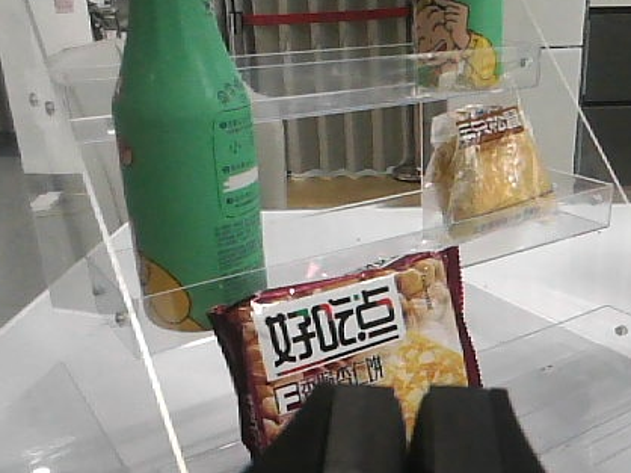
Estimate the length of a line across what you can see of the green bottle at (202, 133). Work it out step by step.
True span ≈ 6.4 cm
Endpoints: (118, 146), (254, 126)
Span in the image = √((254 − 118)² + (146 − 126)²) = 137 px
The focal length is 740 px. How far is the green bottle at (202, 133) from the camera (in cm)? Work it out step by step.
Distance = focal length × true span ÷ span in the image = 740 × 6.4 ÷ 137 = 34.6 cm
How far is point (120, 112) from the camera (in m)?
0.350
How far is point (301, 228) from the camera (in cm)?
87.3
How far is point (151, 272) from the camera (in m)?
0.372
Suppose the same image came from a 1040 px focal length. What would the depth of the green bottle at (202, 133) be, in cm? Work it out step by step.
Distance = focal length × true span ÷ span in the image = 1040 × 6.4 ÷ 137 = 48.6 cm
